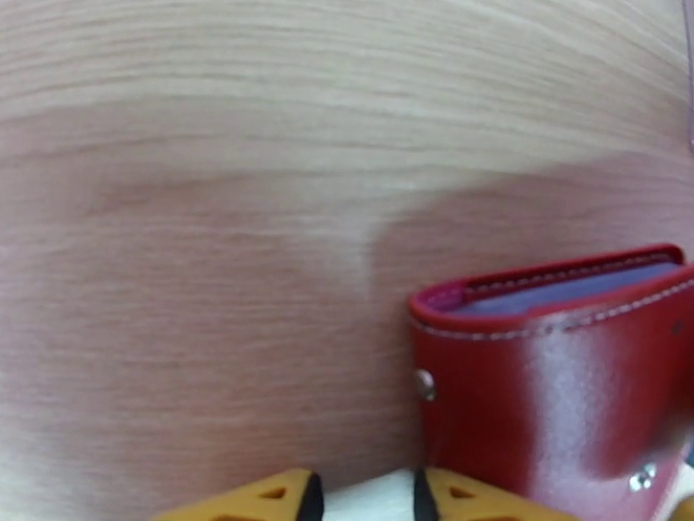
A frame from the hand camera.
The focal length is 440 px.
Q: Is the x-value of the wallet larger than that of the silver stud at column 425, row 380 in the image?
A: yes
Q: Which of the wallet or the silver stud does not have the other one to its right, from the camera's view?
A: the wallet
